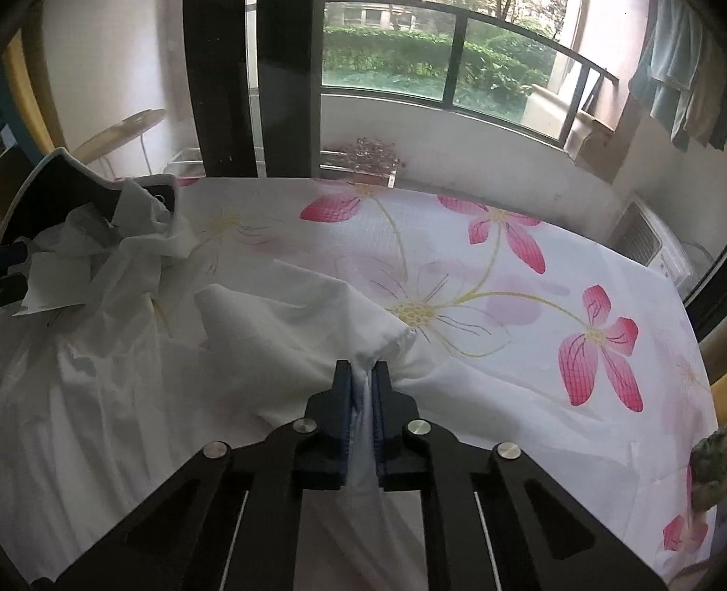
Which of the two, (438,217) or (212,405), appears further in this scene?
(438,217)

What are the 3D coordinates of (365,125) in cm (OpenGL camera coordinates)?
(0.9, 91.3, -136.2)

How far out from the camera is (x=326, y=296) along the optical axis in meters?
0.151

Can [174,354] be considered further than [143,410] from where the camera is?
Yes

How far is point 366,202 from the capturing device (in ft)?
0.731

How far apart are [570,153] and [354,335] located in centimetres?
177.4

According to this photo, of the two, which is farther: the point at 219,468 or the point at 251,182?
the point at 251,182

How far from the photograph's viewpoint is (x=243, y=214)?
21.0 centimetres

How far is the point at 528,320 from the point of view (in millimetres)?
156

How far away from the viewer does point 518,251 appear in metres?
0.194

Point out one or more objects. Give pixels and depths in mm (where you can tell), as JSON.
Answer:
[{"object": "white garment", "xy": [129, 400], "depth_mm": 103}, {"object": "tag", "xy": [54, 287]}, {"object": "bed sheet", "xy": [505, 292], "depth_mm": 169}]

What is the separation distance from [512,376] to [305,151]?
0.288m

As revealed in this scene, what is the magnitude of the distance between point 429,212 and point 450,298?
85 millimetres

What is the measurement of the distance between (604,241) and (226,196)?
7.053 feet

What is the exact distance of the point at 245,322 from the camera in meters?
0.125

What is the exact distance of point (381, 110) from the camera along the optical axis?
1291 mm

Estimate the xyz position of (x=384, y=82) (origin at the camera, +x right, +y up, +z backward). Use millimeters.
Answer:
(116, 1175, -1277)

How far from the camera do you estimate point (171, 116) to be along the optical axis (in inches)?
49.29
